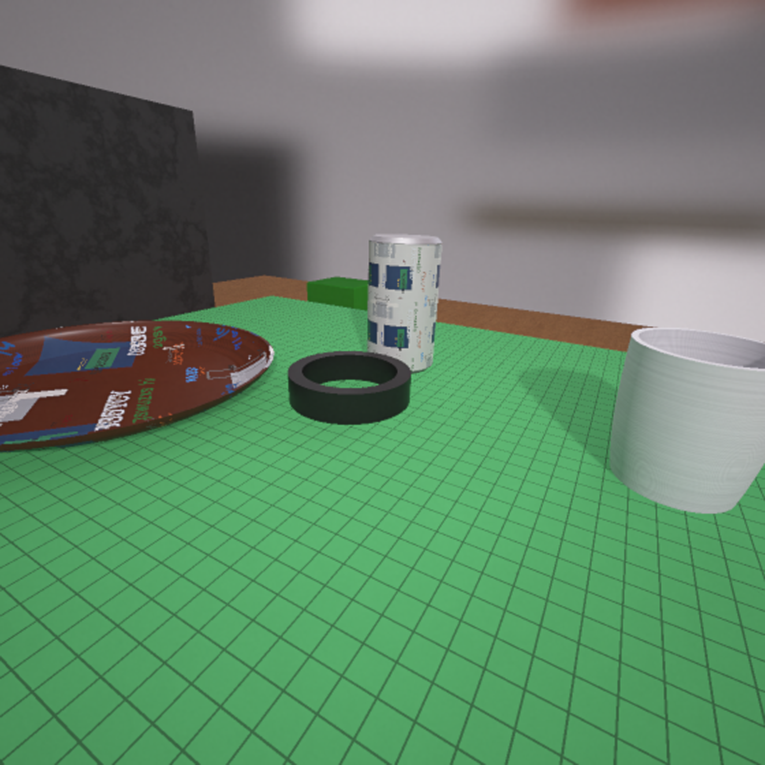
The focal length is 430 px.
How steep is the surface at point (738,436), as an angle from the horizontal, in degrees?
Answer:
88
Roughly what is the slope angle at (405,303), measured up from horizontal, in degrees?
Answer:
90
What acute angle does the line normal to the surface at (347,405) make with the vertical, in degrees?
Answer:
90
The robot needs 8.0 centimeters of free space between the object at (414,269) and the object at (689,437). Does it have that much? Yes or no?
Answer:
Yes.
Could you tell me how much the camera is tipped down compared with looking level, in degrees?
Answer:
22
